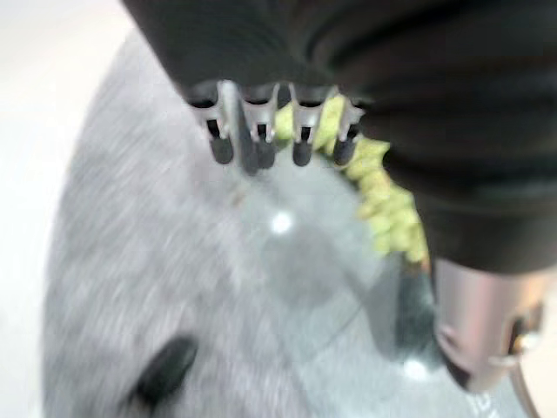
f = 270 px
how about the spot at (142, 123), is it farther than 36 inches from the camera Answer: No
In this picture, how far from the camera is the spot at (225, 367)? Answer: The camera is separated from the spot at (225, 367) by 23.3 inches.
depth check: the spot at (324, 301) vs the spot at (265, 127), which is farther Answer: Measured from the camera, the farther of the spot at (324, 301) and the spot at (265, 127) is the spot at (324, 301).
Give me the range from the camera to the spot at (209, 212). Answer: The z-distance from the camera to the spot at (209, 212) is 26.9 inches.
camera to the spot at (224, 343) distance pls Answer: From the lens, the spot at (224, 343) is about 23.8 inches away.
